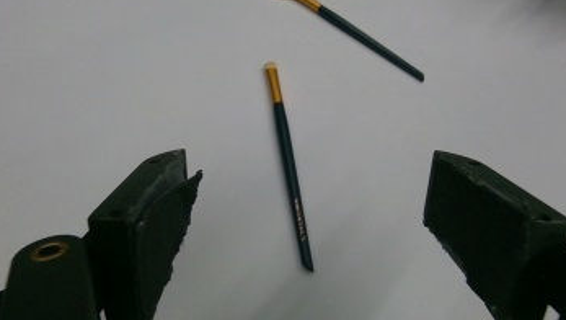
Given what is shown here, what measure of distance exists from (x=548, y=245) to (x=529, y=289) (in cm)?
1.0

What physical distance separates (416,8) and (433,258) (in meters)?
0.241

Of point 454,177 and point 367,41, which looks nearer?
point 454,177

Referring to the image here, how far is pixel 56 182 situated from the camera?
7.70 inches

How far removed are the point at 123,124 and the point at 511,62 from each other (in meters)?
0.305

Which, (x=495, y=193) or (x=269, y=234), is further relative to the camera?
(x=269, y=234)

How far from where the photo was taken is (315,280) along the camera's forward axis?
17.8cm

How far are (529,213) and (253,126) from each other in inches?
6.95

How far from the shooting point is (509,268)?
7.4 centimetres

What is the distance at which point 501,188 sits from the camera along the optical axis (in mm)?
80

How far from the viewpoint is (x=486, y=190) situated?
8.1 cm

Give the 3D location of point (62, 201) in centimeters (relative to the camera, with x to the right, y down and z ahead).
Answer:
(-11.9, 2.2, 18.9)

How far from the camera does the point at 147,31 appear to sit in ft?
0.906

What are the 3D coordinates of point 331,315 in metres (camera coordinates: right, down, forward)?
(0.023, 0.074, 0.169)

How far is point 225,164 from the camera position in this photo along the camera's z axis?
0.697ft

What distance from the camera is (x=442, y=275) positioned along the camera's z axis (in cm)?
18.6

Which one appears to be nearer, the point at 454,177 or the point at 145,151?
the point at 454,177
